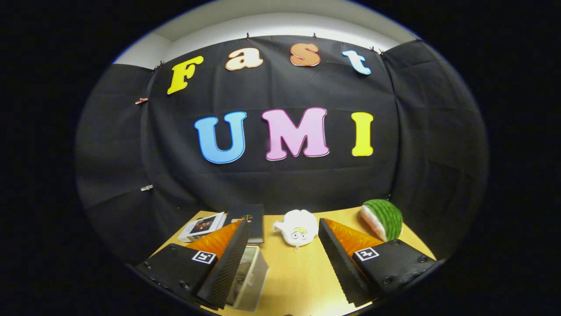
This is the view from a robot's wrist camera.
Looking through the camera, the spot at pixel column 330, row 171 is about 0.832 m away.
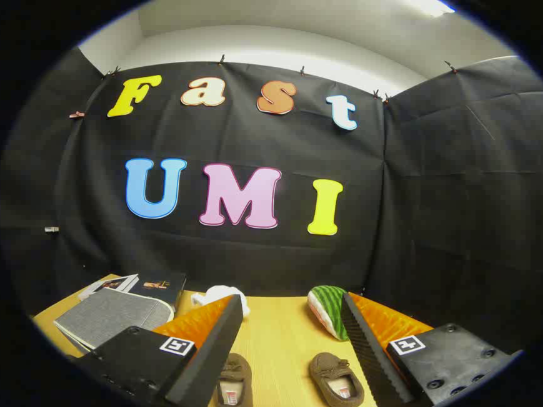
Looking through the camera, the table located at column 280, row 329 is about 0.531 m away.
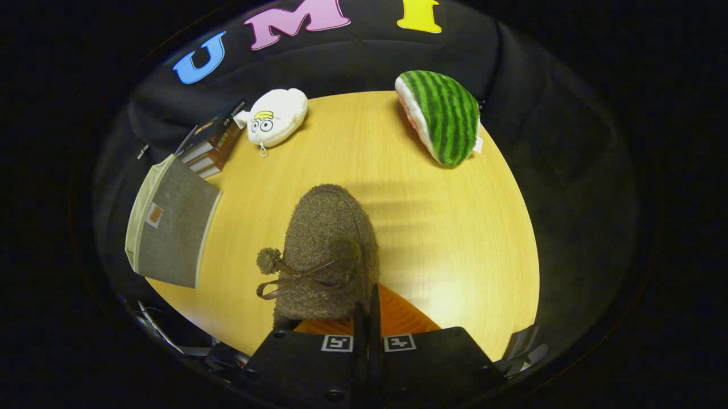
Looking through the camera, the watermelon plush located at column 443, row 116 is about 0.234 m away.
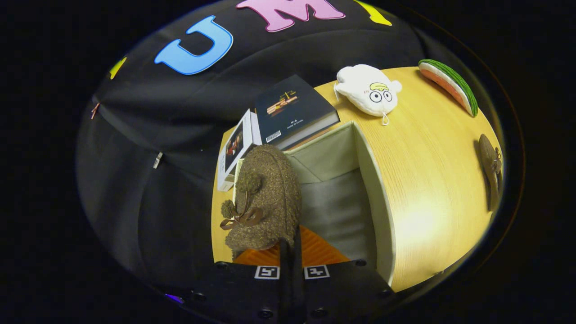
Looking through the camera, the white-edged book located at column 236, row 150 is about 0.407 m away.
